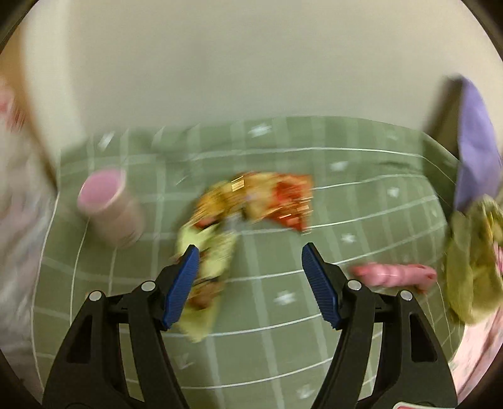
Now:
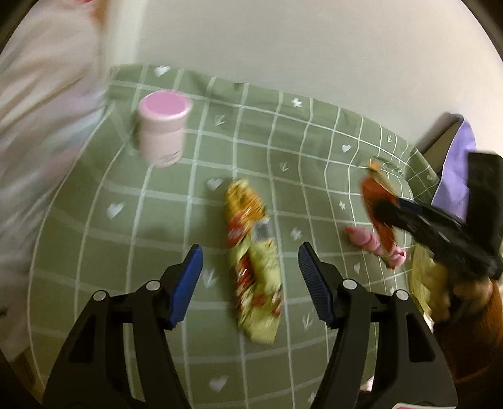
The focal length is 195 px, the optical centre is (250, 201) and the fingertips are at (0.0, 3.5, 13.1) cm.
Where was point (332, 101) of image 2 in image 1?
[306, 112]
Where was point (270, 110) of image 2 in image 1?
[234, 150]
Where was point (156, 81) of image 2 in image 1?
[104, 152]
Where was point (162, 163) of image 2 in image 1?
[124, 244]
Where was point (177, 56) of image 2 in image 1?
[118, 117]
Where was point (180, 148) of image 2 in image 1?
[139, 224]
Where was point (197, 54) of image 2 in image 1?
[133, 110]
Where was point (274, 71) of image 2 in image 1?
[223, 100]
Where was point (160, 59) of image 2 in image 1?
[104, 125]
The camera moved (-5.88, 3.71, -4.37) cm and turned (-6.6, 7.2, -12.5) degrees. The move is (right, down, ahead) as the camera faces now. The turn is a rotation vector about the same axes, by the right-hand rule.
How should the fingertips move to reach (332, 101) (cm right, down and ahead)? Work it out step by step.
In image 1: (306, 112)
Lens distortion: too large to triangulate
Depth ~ 25.6 cm
Right of the camera ~ 12.8 cm
Down from the camera ~ -15.7 cm
From the fingertips = (right, down, depth) - fingertips = (12.8, -15.7, 25.6) - (0.0, 3.5, 13.1) = (12.8, -19.2, 12.5) cm
Would the fingertips close on that exact spot? no
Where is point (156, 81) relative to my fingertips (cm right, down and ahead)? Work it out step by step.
In image 1: (104, 152)
Lens distortion: too large to triangulate
Depth ~ 19.2 cm
Right of the camera ~ -12.0 cm
Down from the camera ~ -15.4 cm
From the fingertips = (right, down, depth) - fingertips = (-12.0, -15.4, 19.2) - (0.0, 3.5, 13.1) = (-12.0, -18.9, 6.1) cm
Would the fingertips close on that exact spot? no
